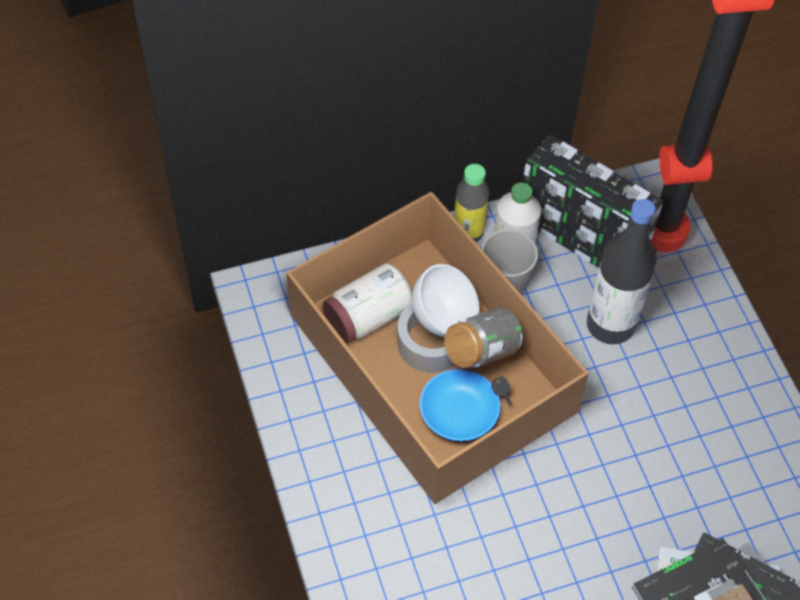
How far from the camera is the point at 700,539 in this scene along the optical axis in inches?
74.77

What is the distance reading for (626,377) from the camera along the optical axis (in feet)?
6.85

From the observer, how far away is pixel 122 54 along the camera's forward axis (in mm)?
3269

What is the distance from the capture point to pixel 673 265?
2197 mm

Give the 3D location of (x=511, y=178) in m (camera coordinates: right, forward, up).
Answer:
(0.228, 2.854, 0.248)

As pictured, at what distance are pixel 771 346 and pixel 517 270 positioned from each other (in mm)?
402

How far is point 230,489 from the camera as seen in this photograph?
2686 millimetres

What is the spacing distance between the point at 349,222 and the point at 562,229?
2.353ft

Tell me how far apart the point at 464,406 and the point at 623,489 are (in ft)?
0.85

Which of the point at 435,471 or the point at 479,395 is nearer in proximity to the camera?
the point at 435,471

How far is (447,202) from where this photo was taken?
2.85m

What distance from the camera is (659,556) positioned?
193.6 centimetres

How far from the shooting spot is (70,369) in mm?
2819

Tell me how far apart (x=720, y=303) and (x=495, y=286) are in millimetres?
366

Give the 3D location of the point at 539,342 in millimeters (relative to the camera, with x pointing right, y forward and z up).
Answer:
(203, 2036, -62)

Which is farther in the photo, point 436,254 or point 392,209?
point 392,209
